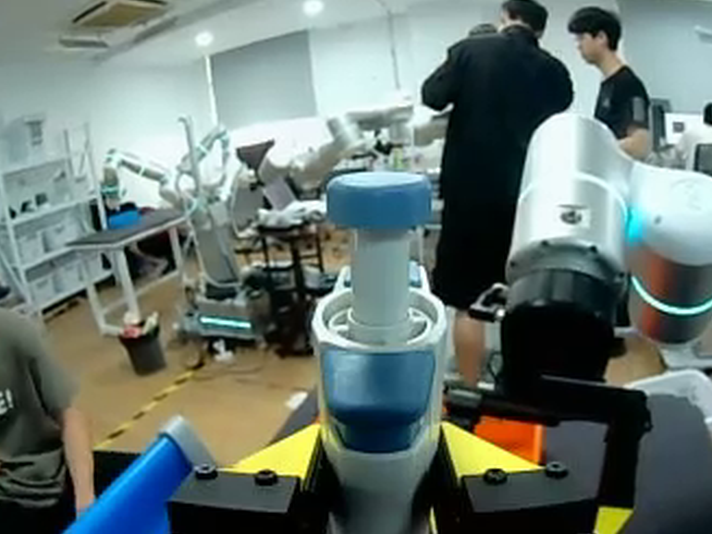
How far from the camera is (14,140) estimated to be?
3458 mm

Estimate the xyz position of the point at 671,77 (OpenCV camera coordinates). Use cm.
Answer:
(346.9, -208.4, 391.7)

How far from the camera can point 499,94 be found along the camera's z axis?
4.296 feet

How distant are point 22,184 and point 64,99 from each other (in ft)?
3.538

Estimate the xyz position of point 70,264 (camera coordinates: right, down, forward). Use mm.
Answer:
(-2869, -4, 4015)

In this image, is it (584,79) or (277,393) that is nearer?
(277,393)

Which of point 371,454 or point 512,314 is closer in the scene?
point 371,454

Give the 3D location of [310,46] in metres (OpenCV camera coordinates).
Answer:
(-0.597, -2.761, 5.339)

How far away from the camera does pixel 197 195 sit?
2.900 metres

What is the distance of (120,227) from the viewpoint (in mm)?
3254

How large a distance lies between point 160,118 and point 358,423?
6.215m

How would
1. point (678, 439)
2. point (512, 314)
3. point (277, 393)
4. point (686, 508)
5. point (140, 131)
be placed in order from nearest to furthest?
1. point (512, 314)
2. point (686, 508)
3. point (678, 439)
4. point (277, 393)
5. point (140, 131)

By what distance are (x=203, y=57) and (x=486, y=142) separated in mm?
5905

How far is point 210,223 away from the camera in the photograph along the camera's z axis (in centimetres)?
286.8

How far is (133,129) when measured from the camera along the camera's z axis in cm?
502.7

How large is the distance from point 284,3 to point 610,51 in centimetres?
345.5

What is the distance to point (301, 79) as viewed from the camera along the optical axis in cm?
552.9

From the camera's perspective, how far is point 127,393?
2352 millimetres

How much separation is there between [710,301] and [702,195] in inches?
3.96

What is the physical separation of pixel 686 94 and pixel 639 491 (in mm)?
5236

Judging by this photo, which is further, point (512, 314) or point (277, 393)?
point (277, 393)

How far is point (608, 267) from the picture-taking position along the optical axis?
291mm

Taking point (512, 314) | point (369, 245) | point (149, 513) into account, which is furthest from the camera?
point (149, 513)
